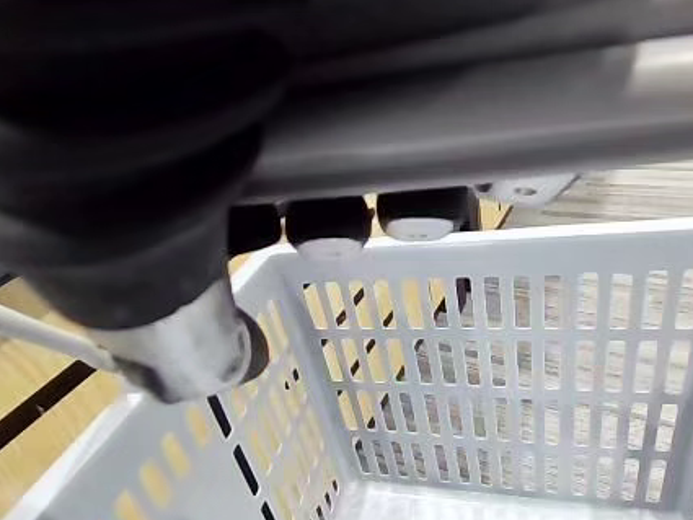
Operator: Who's farther from the camera here, the surface at (278, 268) or the basket handle near (597, 106)? Use a full sentence.
Robot: Of the surface at (278, 268) and the basket handle near (597, 106), the more distant from the viewpoint is the surface at (278, 268).
Operator: What distance separates the surface at (346, 149) from the camera? Use a full sentence.
Robot: The surface at (346, 149) appears at a camera distance of 2.5 inches.
Operator: Now find how far the surface at (304, 364) is from the basket handle near (597, 106). Use a full sentence.
Robot: The distance of the basket handle near (597, 106) from the surface at (304, 364) is about 11.1 inches.
Operator: Hey, which is nearer the camera, the surface at (304, 364) or the surface at (150, 344)? Use a full sentence.
Robot: The surface at (304, 364) and the surface at (150, 344) differ in depth, and the closer of them is the surface at (150, 344).
